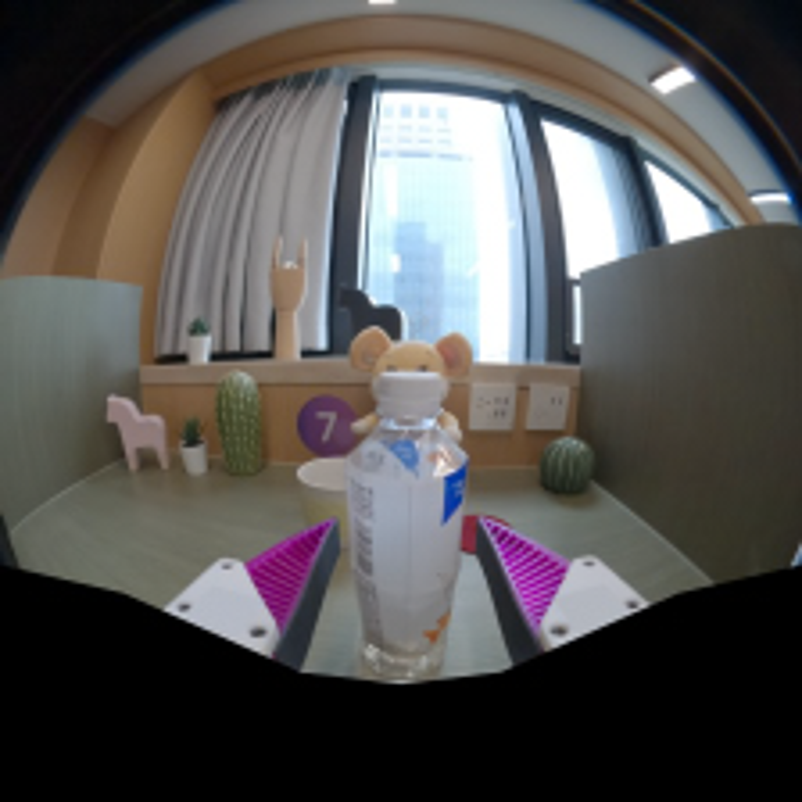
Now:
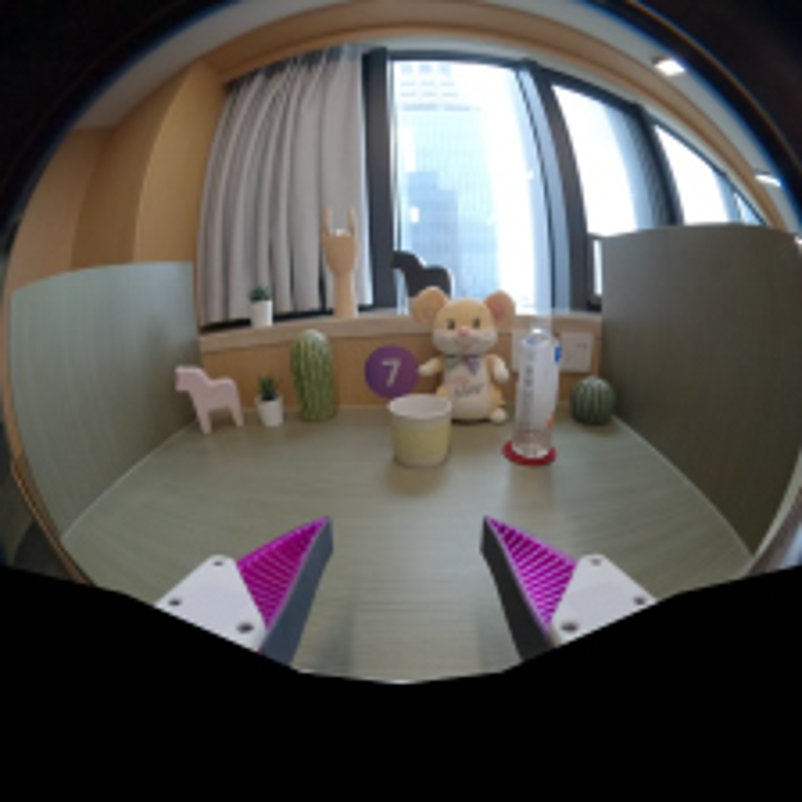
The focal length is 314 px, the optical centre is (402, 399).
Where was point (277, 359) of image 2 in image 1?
[206, 401]
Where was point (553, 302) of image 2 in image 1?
[527, 354]
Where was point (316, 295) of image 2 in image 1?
[266, 336]
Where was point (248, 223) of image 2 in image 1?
[208, 252]
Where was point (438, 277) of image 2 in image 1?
[389, 318]
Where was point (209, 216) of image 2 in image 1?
[175, 241]
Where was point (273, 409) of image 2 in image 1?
[197, 456]
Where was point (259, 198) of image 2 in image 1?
[222, 226]
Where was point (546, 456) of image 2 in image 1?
hidden
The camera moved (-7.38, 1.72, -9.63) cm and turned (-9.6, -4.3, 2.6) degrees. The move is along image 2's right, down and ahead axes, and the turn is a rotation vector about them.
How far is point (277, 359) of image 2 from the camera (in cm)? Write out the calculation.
In image 1: (206, 401)
Lens distortion: too large to triangulate
Depth ≈ 69.3 cm
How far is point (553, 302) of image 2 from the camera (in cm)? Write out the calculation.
In image 1: (527, 354)
Lens distortion: too large to triangulate
Depth ≈ 119.1 cm
